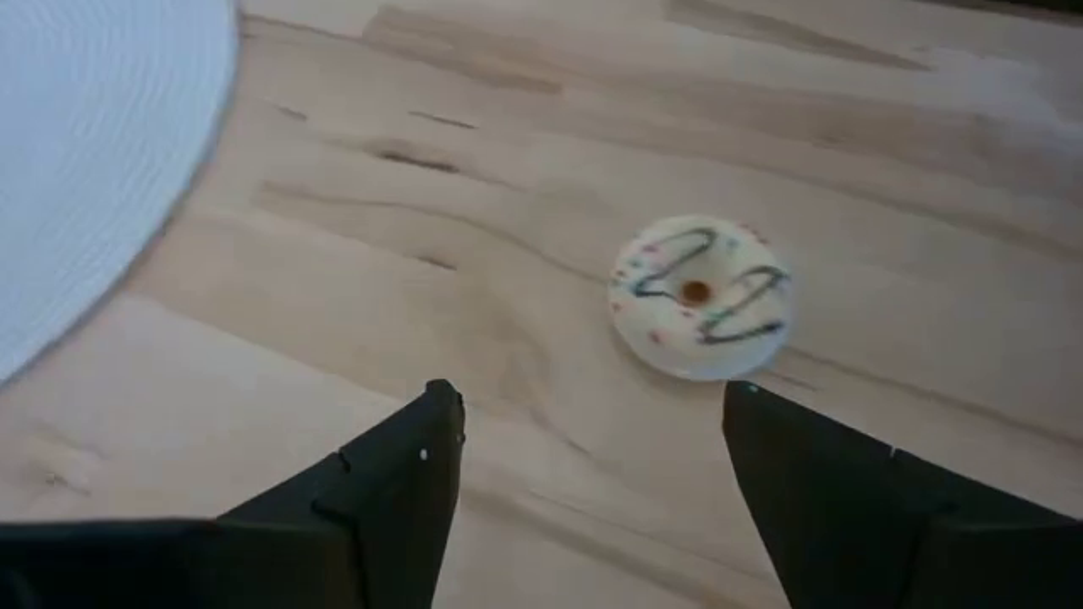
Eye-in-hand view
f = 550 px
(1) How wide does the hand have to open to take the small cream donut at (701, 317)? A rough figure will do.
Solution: ~2 inches
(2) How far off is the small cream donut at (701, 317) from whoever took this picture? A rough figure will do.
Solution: ~6 inches
